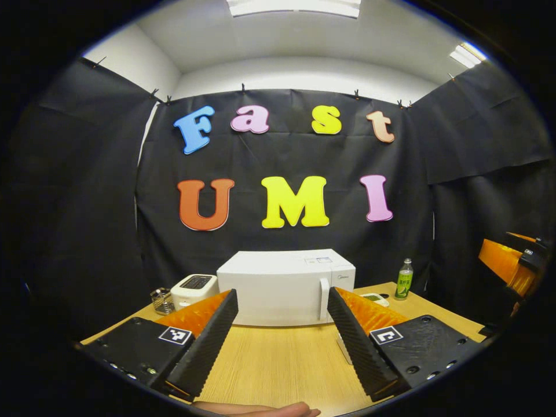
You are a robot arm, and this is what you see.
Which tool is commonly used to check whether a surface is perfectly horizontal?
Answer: A spirit level.
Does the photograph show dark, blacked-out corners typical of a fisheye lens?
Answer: Yes, the corners of the photograph are black, as is typical of a fisheye lens.
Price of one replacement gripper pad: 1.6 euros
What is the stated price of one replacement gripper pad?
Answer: The stated price of one replacement gripper pad is 1.6 euros.
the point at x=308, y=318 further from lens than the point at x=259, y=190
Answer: No
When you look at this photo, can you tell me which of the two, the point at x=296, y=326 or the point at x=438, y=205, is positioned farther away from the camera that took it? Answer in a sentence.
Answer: The point at x=438, y=205 is further.
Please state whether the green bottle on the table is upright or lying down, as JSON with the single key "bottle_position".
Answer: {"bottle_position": "upright"}
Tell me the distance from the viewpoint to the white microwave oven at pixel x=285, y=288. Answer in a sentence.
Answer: I'd estimate 0.454 m.
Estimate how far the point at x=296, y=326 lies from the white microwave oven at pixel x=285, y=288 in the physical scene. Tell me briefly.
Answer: Looks like 0.181 m.
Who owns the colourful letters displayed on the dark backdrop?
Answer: Cannot be determined from the photo.
